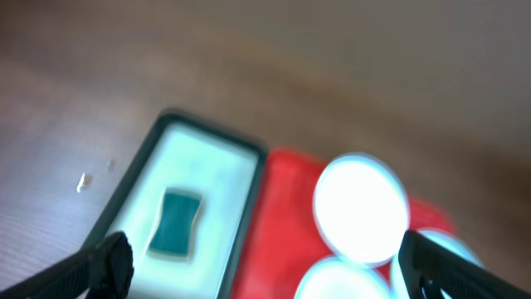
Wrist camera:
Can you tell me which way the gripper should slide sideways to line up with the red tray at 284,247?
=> right
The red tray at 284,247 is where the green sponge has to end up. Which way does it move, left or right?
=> right
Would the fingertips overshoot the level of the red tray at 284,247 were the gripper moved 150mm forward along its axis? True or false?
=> False.
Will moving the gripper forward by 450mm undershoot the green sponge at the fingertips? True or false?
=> False.
